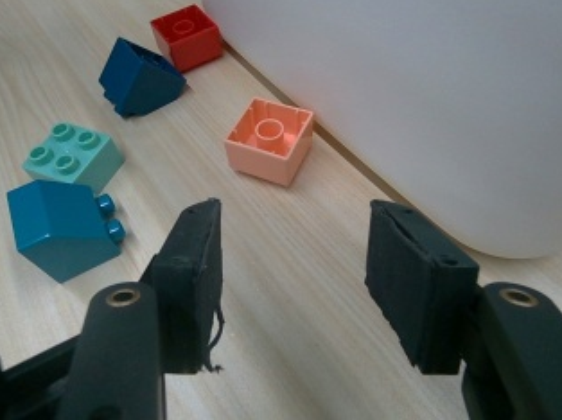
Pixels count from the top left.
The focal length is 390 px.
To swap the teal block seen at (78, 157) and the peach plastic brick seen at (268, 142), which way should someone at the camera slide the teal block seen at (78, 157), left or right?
right

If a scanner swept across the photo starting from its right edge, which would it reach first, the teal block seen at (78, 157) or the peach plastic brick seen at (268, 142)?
the peach plastic brick

